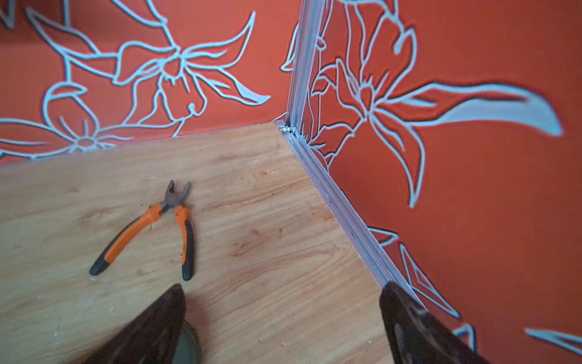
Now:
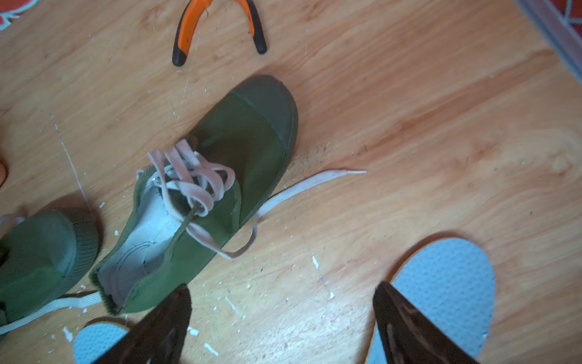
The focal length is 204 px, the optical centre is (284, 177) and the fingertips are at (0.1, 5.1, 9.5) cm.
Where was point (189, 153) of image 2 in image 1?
out of view
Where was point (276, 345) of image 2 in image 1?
out of view
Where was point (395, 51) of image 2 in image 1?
[299, 301]
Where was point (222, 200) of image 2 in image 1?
out of view
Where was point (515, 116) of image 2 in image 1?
out of view
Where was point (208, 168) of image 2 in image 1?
out of view
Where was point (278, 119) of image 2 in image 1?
out of view
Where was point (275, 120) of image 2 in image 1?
out of view
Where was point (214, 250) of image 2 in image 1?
out of view
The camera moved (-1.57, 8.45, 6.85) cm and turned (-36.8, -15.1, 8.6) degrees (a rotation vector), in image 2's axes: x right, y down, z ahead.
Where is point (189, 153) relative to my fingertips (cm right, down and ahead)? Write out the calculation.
In image 1: out of view, so can't triangulate
Estimated depth: about 16.4 cm
Right of the camera = (x - centre x) * depth / focal length = (189 - 284) * 16.4 / 204 = -7.6 cm
Down from the camera = (y - centre y) * depth / focal length = (153 - 177) * 16.4 / 204 = -1.9 cm
Offset = (right, down, depth) - fingertips = (-7.6, -1.9, 16.4) - (0.1, 5.1, 9.5) = (-7.7, -7.0, 6.9) cm
Is that point where the fingertips would close? no
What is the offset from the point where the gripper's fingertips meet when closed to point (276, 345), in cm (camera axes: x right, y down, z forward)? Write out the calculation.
In image 1: out of view, so can't triangulate
Estimated depth: about 21.5 cm
Right of the camera: about -0.8 cm
Down from the camera: about 16.6 cm
Offset = (right, down, depth) - fingertips = (-0.8, 16.6, 21.5) - (0.1, 5.1, 9.5) = (-0.9, 11.5, 12.0) cm
Is that point where the fingertips would close? no
